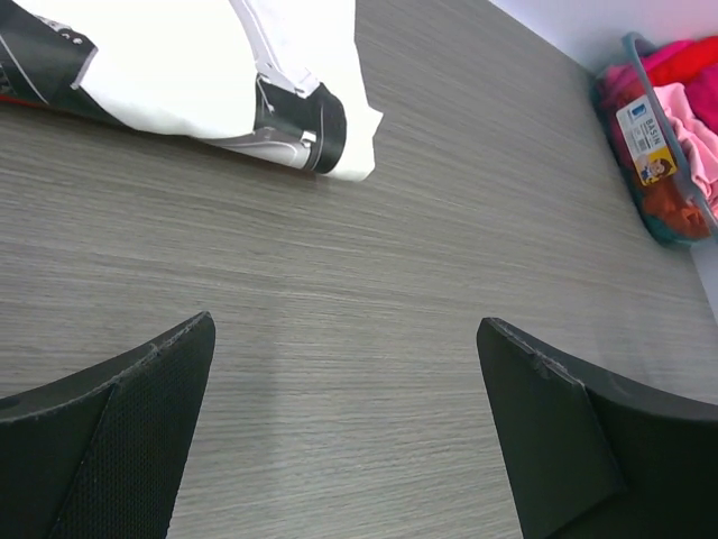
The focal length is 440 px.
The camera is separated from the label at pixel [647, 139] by 63.3 centimetres.
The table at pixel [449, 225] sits 39.5 centimetres from the camera.
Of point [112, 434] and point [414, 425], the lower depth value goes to point [112, 434].
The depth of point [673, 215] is 62.1 centimetres.
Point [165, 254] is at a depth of 24.5 centimetres.
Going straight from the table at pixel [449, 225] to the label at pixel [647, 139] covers 44.0 centimetres.
